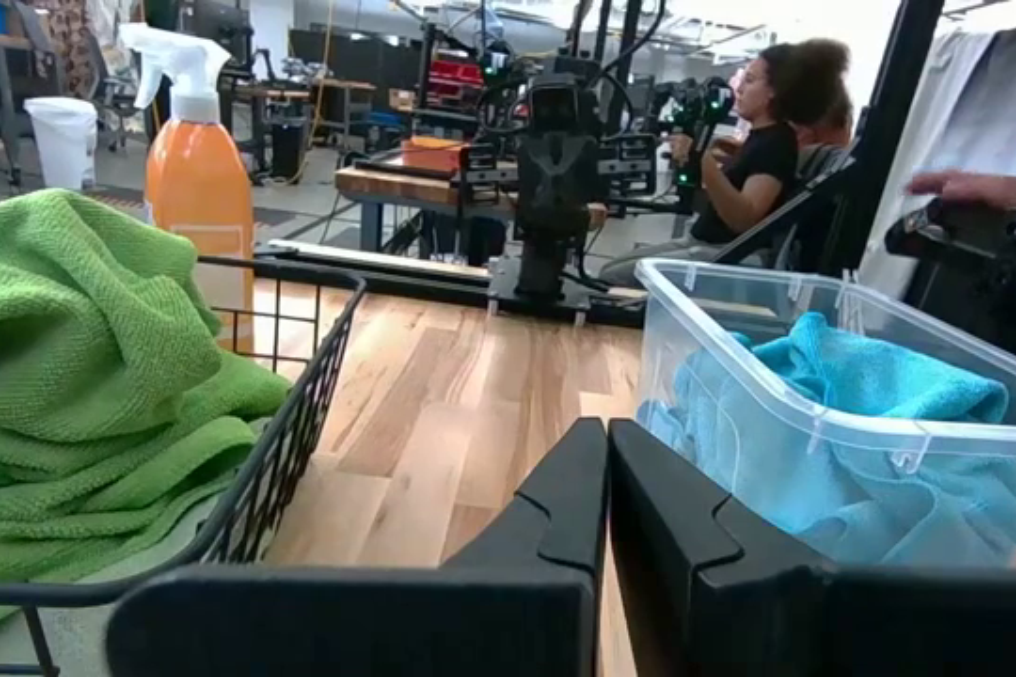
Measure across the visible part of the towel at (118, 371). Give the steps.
True span ≈ 14.6 cm
Edges: (118, 213), (118, 559)
Span in the image = 559 − 213 = 346 px
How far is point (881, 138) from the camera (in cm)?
69.7
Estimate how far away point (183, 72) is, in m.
0.456
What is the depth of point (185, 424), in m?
0.264
